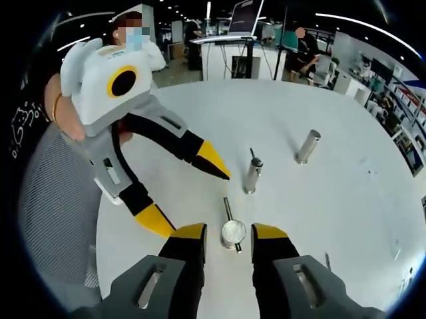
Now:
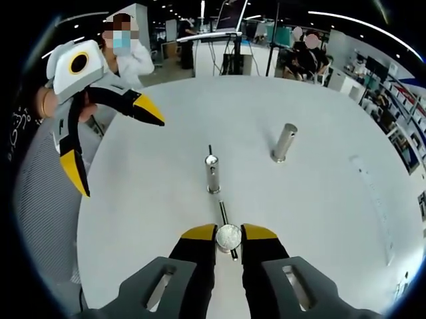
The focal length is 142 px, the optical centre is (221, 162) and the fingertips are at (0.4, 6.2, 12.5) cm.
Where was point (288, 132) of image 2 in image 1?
[312, 138]
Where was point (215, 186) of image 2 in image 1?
[251, 187]
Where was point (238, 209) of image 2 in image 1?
[264, 209]
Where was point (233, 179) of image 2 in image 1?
[264, 180]
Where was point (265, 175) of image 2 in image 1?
[291, 176]
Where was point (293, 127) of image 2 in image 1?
[317, 133]
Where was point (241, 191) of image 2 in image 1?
[271, 191]
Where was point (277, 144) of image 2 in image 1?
[301, 148]
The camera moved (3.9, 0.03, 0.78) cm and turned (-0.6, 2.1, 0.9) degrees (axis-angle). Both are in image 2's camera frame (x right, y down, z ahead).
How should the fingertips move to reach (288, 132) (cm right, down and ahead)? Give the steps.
In image 1: (312, 138)
Lens distortion: too large to triangulate
Depth by eye: about 17.6 cm
Right of the camera: about 9.1 cm
Down from the camera: about -4.1 cm
Offset = (right, down, depth) - fingertips = (9.1, -4.1, 17.6) - (0.4, 6.2, 12.5) = (8.7, -10.3, 5.1) cm
Between the fingers? no
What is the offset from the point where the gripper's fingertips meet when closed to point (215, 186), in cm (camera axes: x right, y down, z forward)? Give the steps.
In image 1: (251, 187)
Lens distortion: small
Corrected for the turn = (251, 187) rotated by (0.6, -2.1, -0.9) degrees = (246, 185)
Parallax in x = 246 - 215 = 31 px
Pixels from centre = 246 - 221 = 25 px
Depth = (focal length * move right - pixels from centre * move ahead) / parallax = (142 * 3.9 - 25 * 0.78) / 31 = (553.8 - 19.5) / 31 = 534.3 / 31 = 17.2 cm
Right of the camera = (x - centre x) * depth / focal length = (215 - 221) * 17.2 / 142 = -0.7 cm
Down from the camera = (y - centre y) * depth / focal length = (186 - 162) * 17.2 / 142 = 2.9 cm
Offset = (right, down, depth) - fingertips = (-0.7, 2.9, 17.2) - (0.4, 6.2, 12.5) = (-1.1, -3.3, 4.7) cm
Between the fingers? no
